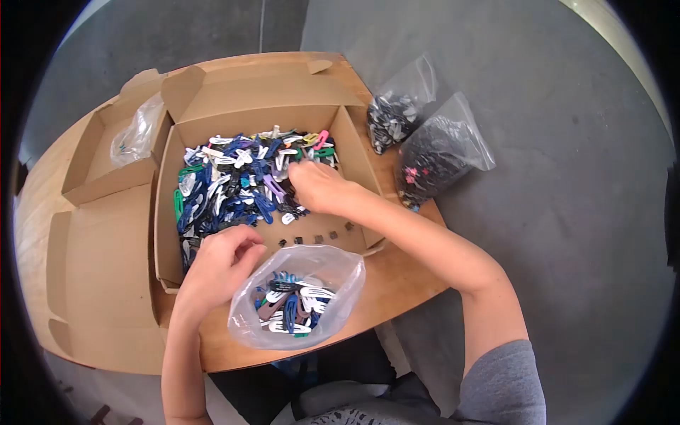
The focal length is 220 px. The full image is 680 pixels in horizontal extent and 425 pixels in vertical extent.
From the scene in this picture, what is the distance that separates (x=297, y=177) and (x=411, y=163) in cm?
19.8

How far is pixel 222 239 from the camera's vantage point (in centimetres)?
20.6

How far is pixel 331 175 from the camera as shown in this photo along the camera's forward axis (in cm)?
28.4

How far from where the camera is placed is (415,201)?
16.01 inches

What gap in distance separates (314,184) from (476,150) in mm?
241

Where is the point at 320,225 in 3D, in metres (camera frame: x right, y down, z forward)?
(-0.046, 0.016, 0.350)

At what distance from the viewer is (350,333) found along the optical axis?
294 millimetres

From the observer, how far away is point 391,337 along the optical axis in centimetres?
76.8

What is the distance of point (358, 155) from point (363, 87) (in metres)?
0.365

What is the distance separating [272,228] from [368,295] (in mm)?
183

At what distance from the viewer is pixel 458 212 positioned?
0.399m

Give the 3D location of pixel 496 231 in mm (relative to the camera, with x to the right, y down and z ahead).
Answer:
(260, 28, 324)

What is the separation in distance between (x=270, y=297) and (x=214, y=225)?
15.4 cm

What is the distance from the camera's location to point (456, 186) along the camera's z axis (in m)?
0.392

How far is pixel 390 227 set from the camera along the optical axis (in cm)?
24.3

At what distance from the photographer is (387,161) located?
450 mm

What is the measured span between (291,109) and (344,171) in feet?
0.548

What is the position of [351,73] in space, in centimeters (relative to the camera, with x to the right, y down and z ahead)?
(0.8, -45.5, 59.4)
